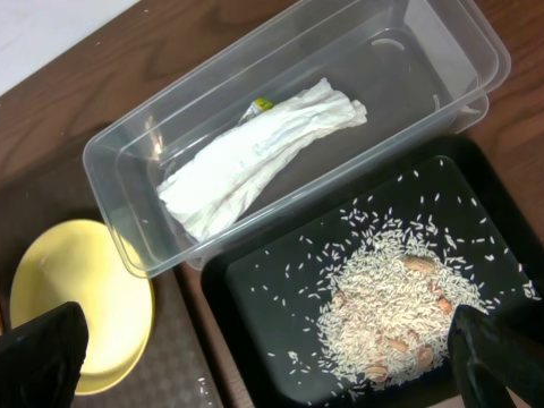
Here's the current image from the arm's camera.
The lateral correction needed for the white napkin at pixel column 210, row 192 is to the left.
Along the tool axis, the black tray at pixel column 262, row 329 sits beyond the tool tip by 0.21 m.
The z-distance from the camera to the white napkin is 0.35 m.
